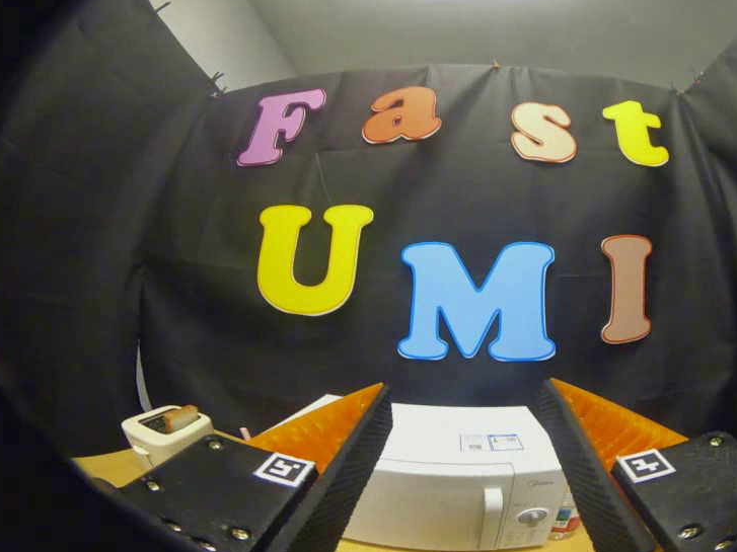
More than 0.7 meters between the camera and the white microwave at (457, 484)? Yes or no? no
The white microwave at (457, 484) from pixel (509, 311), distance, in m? 0.445 meters
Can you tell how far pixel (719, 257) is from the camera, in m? 0.493 meters
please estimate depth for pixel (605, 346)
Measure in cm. 59.1 centimeters
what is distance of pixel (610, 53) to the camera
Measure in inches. 47.1 inches
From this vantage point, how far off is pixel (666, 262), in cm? 57.1 centimeters
